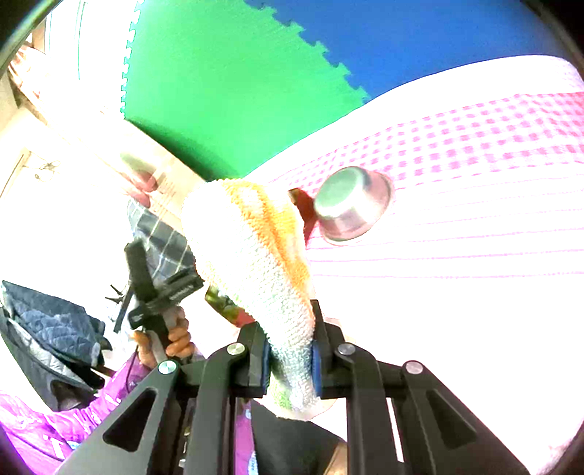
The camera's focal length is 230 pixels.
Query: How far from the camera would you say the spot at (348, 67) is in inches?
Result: 14.7
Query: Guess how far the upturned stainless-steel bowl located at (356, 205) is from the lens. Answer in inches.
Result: 10.5
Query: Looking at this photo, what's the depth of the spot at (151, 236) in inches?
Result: 42.1
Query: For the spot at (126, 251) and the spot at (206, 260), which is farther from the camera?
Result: spot at (126, 251)
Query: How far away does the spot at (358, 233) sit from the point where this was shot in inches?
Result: 11.0
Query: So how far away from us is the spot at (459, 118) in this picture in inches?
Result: 8.7
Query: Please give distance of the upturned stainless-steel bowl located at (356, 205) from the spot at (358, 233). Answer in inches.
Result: 1.4
